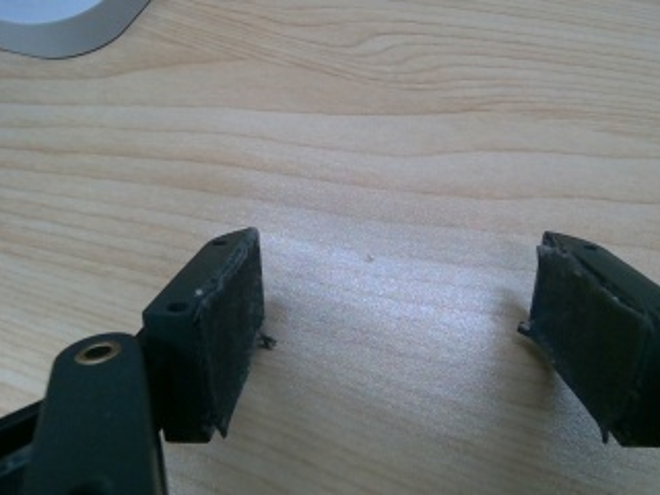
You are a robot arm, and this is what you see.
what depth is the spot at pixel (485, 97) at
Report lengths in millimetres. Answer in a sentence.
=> From the lens, the spot at pixel (485, 97) is about 139 millimetres away.
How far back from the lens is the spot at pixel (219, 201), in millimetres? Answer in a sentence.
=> The spot at pixel (219, 201) has a depth from the camera of 125 millimetres.
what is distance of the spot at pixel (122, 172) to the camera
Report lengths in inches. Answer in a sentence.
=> Along the camera's viewing axis, the spot at pixel (122, 172) is 5.2 inches out.
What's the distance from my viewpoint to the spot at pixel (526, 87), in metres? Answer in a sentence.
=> In camera coordinates, the spot at pixel (526, 87) has a depth of 0.140 metres.
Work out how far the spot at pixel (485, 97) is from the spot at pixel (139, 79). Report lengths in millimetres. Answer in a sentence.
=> The real-world distance between the spot at pixel (485, 97) and the spot at pixel (139, 79) is approximately 112 millimetres.
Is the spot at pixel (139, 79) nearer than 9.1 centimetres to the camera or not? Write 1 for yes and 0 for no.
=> 0
